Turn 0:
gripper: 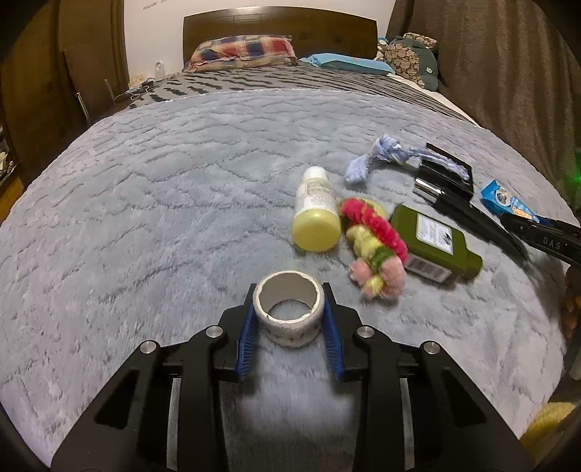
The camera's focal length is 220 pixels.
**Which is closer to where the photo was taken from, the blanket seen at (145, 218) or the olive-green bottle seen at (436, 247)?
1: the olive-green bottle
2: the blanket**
1

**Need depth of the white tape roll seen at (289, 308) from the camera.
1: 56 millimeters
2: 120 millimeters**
2

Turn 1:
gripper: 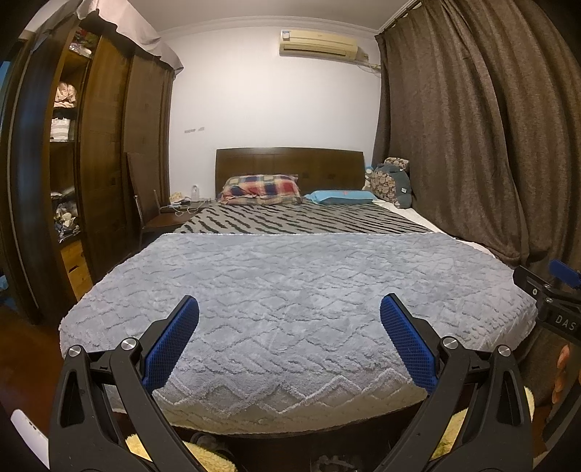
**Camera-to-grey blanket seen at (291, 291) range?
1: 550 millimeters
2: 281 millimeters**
1

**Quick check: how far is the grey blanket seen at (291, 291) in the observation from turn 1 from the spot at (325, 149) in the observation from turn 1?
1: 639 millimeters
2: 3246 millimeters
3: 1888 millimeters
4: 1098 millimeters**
3

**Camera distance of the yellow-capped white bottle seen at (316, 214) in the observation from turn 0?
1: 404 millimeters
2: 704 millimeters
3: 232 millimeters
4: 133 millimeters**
4

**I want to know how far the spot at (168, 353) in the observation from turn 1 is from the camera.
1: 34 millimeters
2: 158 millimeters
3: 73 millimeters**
3

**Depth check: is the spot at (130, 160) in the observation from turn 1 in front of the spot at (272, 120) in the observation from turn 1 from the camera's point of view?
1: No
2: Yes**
2

